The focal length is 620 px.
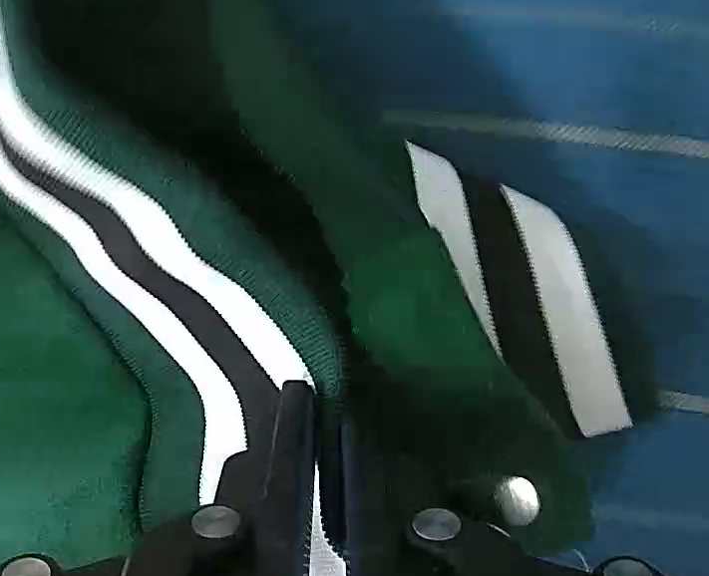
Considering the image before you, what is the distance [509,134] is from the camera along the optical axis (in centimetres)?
15.0

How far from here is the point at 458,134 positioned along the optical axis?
154mm

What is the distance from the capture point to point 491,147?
0.152 meters

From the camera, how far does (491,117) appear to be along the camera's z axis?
0.495ft

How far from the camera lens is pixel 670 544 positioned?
15.7cm

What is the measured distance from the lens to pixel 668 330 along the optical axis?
0.146 meters

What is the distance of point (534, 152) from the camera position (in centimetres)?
14.9

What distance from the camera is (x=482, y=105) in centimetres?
15.1
